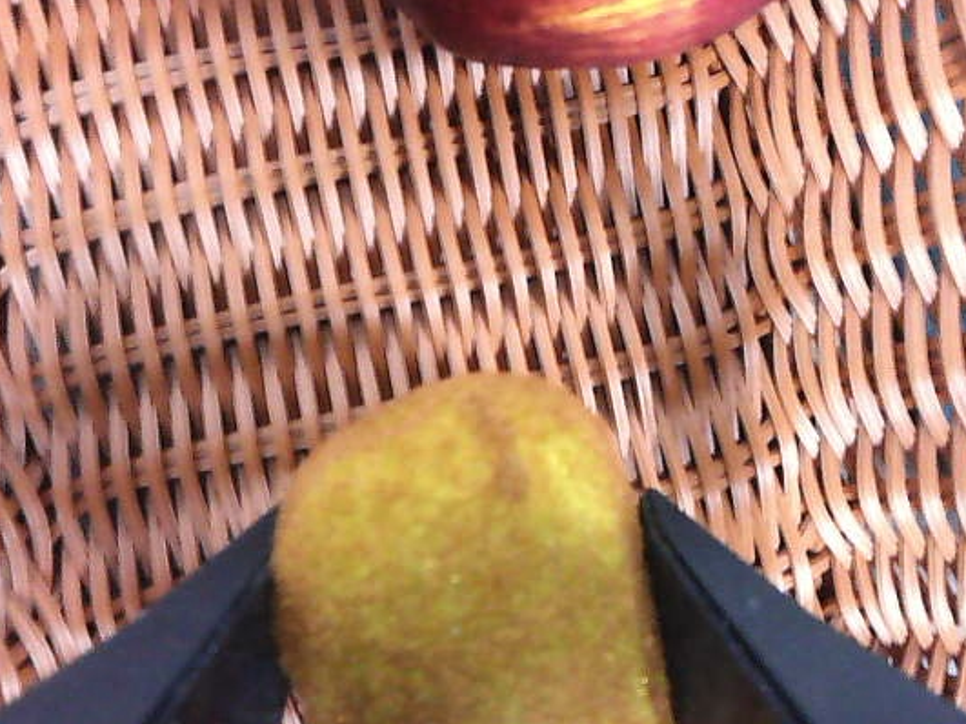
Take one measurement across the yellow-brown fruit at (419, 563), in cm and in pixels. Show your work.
True span ≈ 4.5 cm
Edge pixels: (271, 563), (644, 563)
Span in the image = 644 − 271 = 373 px
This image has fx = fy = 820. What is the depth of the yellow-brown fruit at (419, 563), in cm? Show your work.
Depth = focal length × true span / span in the image = 820 × 4.5 / 373 = 9.9 cm
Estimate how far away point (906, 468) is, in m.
0.13
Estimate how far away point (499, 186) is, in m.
0.15
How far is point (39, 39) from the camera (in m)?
0.14
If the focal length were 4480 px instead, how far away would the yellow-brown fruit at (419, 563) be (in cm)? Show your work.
Depth = focal length × true span / span in the image = 4480 × 4.5 / 373 = 54.0 cm
